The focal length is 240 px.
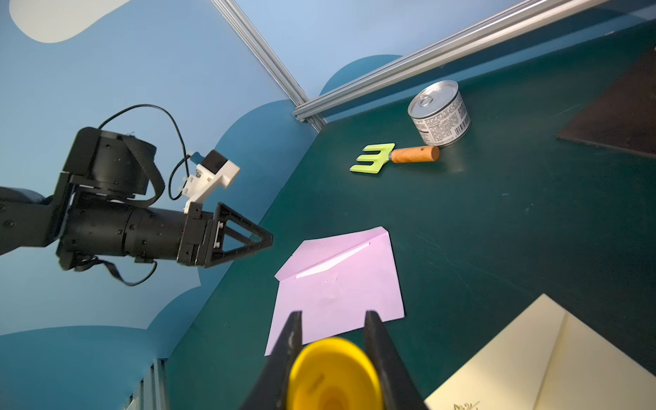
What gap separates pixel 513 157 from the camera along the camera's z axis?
0.293 m

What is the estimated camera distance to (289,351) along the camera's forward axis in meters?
0.083

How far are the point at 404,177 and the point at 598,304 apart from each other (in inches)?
10.05

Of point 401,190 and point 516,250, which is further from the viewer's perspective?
point 401,190

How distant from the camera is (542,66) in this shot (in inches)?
13.64

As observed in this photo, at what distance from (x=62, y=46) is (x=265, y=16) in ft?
1.396

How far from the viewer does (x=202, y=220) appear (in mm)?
266

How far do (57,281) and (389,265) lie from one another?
60.9 cm

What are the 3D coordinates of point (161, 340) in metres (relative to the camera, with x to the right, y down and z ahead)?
(-0.380, 0.287, 0.549)

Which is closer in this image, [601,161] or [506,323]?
[506,323]

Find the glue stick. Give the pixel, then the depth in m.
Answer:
(335, 378), 0.076 m

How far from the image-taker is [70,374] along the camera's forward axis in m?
0.471

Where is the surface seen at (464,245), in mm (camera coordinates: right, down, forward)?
(155, 42, 270)

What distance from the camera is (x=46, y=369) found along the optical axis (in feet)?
1.480

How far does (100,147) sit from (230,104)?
42.3 centimetres

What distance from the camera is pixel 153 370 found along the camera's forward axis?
538mm

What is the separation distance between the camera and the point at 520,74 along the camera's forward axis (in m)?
0.366

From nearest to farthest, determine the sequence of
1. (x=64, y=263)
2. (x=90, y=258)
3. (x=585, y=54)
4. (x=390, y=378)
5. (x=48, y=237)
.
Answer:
(x=390, y=378)
(x=48, y=237)
(x=64, y=263)
(x=90, y=258)
(x=585, y=54)
